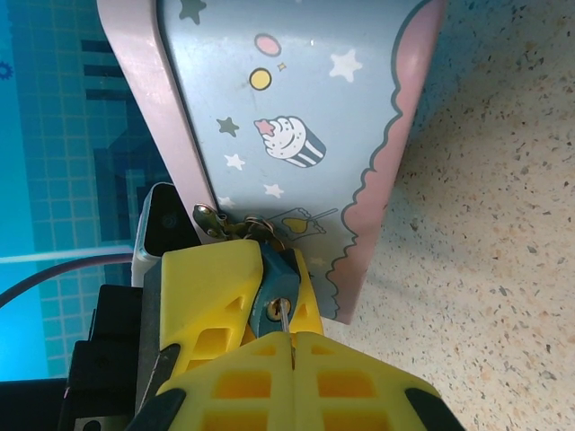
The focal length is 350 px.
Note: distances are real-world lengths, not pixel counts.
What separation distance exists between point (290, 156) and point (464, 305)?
0.151 metres

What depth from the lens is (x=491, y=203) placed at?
0.566 ft

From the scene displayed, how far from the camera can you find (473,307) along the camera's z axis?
188 mm

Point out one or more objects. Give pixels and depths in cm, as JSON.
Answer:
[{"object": "tin", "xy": [296, 99], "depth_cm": 8.4}, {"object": "small dark teal metal padlock", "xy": [272, 285], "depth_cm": 10.5}, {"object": "gritty worktop", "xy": [485, 207], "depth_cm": 17.6}, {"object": "brass hasp", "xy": [224, 224], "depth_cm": 12.6}, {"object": "thin silver-grey metal key", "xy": [285, 316], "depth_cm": 10.9}]

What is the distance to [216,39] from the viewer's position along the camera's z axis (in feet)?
0.254

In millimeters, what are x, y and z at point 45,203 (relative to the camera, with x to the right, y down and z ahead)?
(-442, -29, 632)

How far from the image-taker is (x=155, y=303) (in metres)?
0.119

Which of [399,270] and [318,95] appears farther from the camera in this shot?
[399,270]

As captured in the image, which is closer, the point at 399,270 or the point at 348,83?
the point at 348,83

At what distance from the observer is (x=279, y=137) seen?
3.70 inches

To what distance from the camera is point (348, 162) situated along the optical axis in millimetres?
96

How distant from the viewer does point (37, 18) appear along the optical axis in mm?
606

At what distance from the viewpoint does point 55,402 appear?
0.178 metres

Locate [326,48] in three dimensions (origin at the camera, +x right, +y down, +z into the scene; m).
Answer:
(0.008, -0.036, 0.074)

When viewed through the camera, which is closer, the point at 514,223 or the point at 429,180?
the point at 514,223

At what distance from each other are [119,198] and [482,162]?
25.52 inches

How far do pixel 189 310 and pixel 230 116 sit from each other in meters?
0.058

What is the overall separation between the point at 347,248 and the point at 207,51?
0.250 ft
